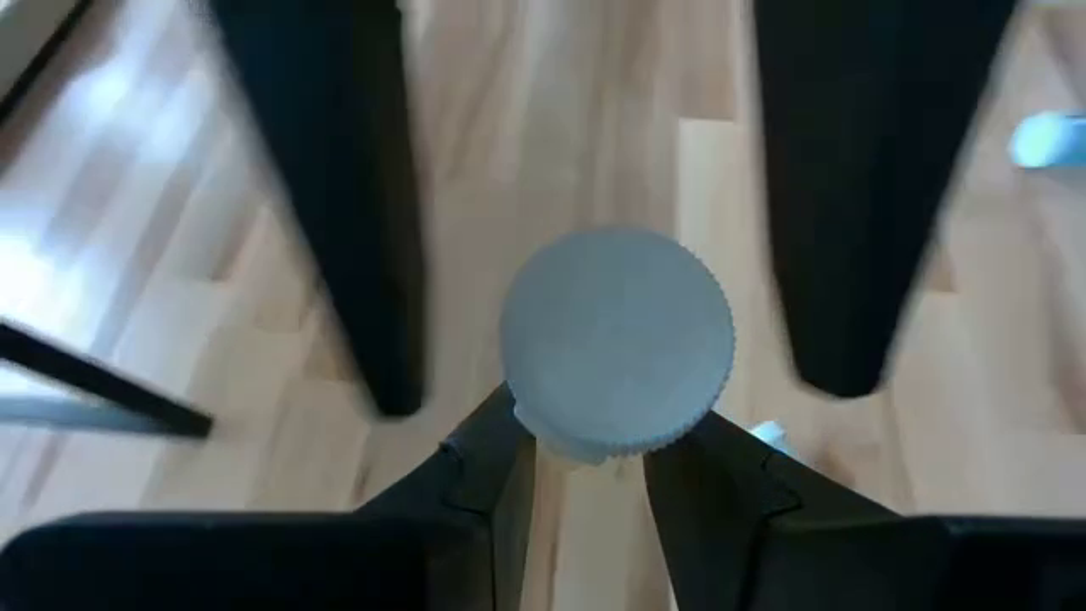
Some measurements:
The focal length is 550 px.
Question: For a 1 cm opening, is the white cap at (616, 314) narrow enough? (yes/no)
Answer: no

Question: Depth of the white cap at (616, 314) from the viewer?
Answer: I'd estimate 6.7 cm.

